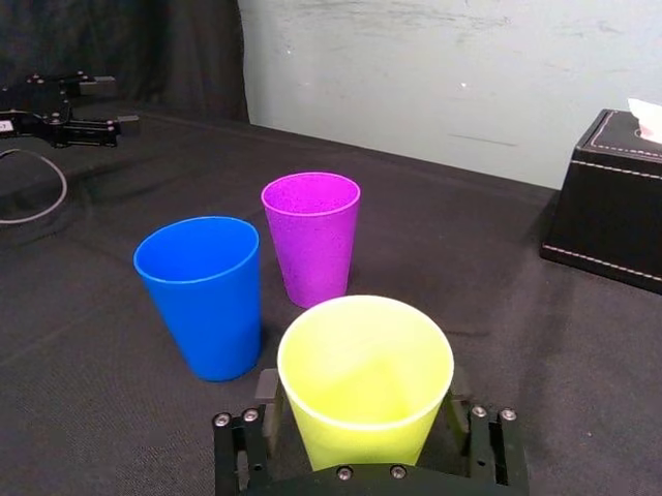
Does pixel [607, 61] or pixel [254, 216] sit farther from the camera?

pixel [607, 61]

For my depth test, please say which of pixel [59, 191] and pixel [111, 31] is the farther object.

pixel [111, 31]

Which is closest to the camera between pixel [61, 289] and pixel [145, 420]?

pixel [145, 420]

In this picture, how far from the camera is pixel [220, 28], in cm?

81.8 centimetres

Please estimate how far pixel [220, 28] lies from pixel [607, 61]. Report lengths in cm.

68.9 centimetres

